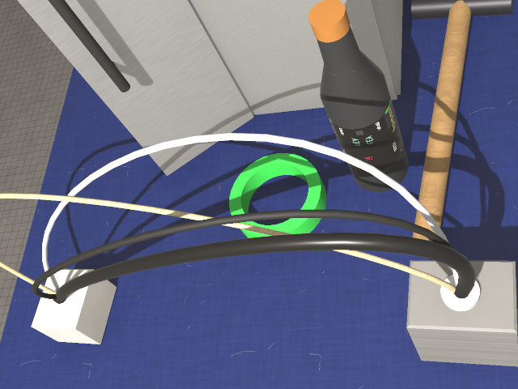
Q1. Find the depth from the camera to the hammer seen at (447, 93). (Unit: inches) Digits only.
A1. 27.4

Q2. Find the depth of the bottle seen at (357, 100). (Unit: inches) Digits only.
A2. 22.6

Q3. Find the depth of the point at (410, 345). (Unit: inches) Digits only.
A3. 23.7

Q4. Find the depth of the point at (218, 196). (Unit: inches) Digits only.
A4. 30.0

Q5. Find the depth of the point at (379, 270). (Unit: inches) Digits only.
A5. 25.6

